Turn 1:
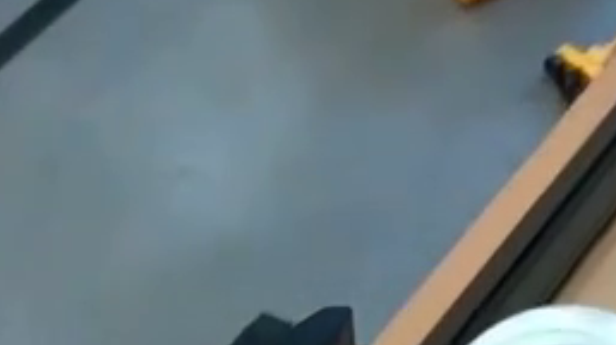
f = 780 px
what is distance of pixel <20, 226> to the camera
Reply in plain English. The camera depth at pixel <20, 226> is 1.39 m.
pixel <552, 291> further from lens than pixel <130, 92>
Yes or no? No
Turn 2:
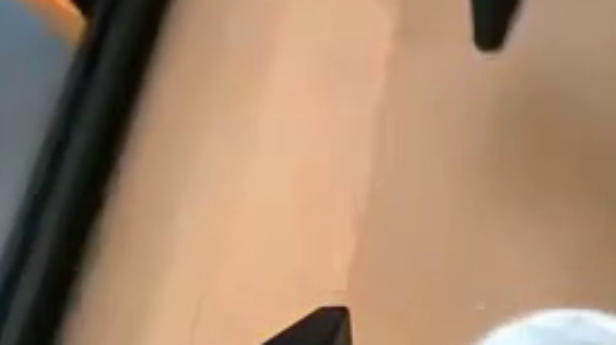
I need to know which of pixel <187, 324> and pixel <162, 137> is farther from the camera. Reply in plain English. When pixel <187, 324> and pixel <162, 137> are compared by camera distance, the farther is pixel <162, 137>.
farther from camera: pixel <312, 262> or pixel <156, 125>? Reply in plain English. Comparing how far pixel <312, 262> and pixel <156, 125> are from the camera, the farther is pixel <156, 125>.
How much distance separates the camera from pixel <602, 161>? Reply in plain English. The photo places pixel <602, 161> at a depth of 0.24 m.
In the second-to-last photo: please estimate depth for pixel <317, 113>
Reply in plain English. The range from the camera to pixel <317, 113> is 1.35 m.
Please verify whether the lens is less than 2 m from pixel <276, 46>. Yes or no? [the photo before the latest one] Yes
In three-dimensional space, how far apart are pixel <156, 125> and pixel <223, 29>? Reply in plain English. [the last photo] The estimated distance from pixel <223, 29> to pixel <156, 125> is 0.05 m.
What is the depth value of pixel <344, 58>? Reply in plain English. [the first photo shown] Measured from the camera, pixel <344, 58> is 1.40 m away.
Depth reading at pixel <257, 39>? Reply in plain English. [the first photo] Seen from the camera, pixel <257, 39> lies at a depth of 1.47 m.
